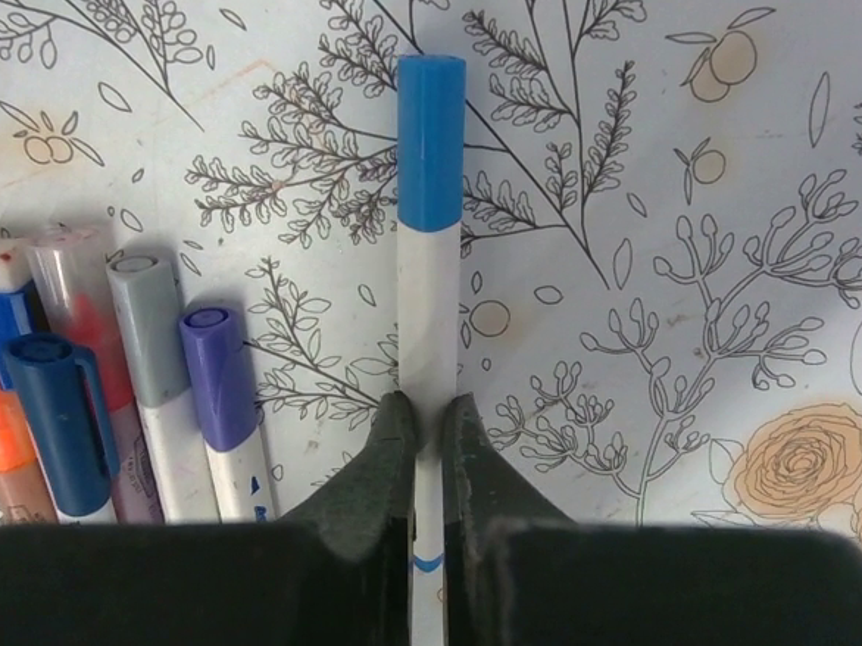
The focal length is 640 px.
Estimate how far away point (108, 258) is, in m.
0.131
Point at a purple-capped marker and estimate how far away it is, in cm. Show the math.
Location: (218, 356)
Endpoints: (199, 421), (255, 410)
Size in the image = sqrt((255 - 199)^2 + (421 - 410)^2) = 57 px
Actual size ≈ 1.2 cm
Distance = focal length * actual size / size in the image = 640 * 1.2 / 57 = 13.5 cm
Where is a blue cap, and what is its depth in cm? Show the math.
Location: (430, 74)
Endpoints: (431, 56), (431, 231)
Size in the image = 231 - 56 = 175 px
Actual size ≈ 3.0 cm
Distance = focal length * actual size / size in the image = 640 * 3.0 / 175 = 11.0 cm
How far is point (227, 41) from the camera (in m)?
0.114
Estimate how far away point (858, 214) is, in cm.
13.6
